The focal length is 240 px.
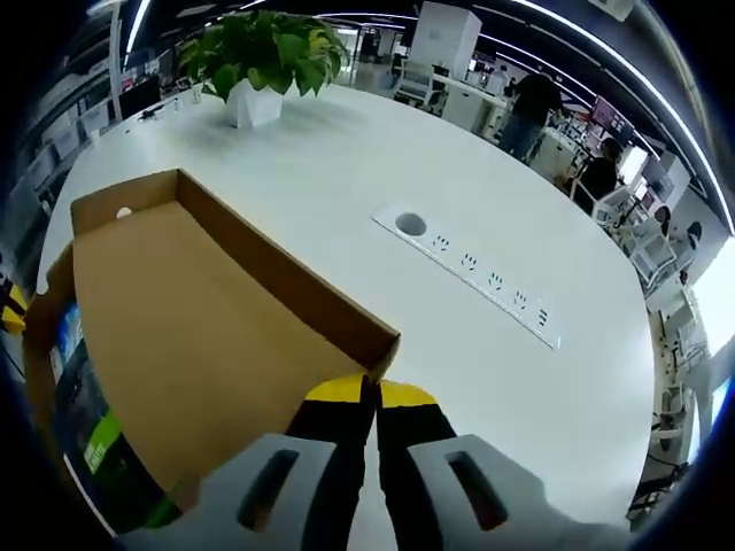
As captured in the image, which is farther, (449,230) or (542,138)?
(542,138)

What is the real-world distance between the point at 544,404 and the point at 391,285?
222 mm

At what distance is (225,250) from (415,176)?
0.318m

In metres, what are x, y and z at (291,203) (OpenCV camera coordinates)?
(-0.100, -0.088, 0.294)

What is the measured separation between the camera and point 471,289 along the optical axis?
0.256 m

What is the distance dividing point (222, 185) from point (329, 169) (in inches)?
6.69

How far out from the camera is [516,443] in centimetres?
15.5

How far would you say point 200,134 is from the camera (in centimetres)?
41.1

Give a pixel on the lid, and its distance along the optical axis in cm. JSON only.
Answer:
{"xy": [218, 344], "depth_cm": 14.4}

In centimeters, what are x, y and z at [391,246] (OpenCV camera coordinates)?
(2.6, -2.9, 27.5)

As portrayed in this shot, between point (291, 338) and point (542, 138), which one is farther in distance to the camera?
point (542, 138)

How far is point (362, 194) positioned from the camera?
326mm

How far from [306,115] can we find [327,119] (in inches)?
2.64

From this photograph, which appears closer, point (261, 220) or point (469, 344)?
point (469, 344)

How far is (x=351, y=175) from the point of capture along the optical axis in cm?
35.5

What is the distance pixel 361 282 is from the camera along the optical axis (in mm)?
238

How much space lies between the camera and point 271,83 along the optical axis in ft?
1.086

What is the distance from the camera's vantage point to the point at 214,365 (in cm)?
13.3
